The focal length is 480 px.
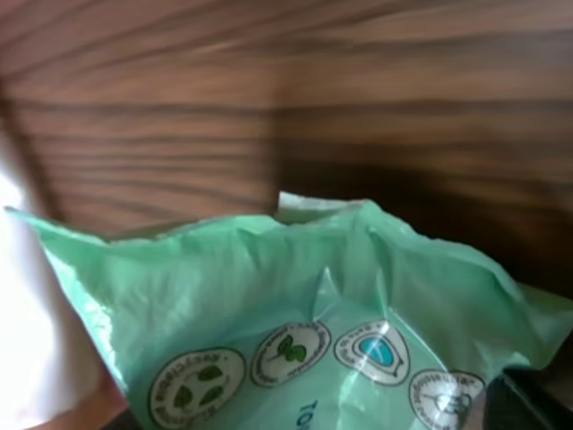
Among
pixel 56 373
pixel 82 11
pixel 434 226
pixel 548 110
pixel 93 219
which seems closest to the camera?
pixel 548 110

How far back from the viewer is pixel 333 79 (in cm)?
8.3

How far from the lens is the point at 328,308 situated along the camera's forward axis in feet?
0.246

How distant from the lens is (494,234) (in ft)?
0.249

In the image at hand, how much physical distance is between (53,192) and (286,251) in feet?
0.446

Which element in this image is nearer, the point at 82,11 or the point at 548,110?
the point at 548,110

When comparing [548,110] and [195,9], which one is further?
[195,9]

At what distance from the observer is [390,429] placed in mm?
78

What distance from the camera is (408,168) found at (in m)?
0.081

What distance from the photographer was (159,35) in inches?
4.17

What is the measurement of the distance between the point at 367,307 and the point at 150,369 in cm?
3.3

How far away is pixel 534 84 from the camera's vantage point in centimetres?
6.2

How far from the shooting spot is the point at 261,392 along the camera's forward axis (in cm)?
7.2

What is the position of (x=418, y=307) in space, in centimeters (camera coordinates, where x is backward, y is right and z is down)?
(-7.2, 2.1, 1.4)

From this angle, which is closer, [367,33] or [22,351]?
[367,33]

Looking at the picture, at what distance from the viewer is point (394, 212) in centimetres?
8.7

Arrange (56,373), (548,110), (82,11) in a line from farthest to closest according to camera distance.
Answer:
(56,373), (82,11), (548,110)

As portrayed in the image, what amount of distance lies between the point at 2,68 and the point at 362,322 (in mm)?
144

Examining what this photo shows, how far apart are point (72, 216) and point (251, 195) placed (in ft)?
0.314

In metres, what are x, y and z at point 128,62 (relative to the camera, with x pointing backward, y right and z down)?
(-0.117, -0.037, -0.036)

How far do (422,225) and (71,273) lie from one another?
0.184 feet

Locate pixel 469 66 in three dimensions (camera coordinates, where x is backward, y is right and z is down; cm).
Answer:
(-6.6, 2.7, -2.2)
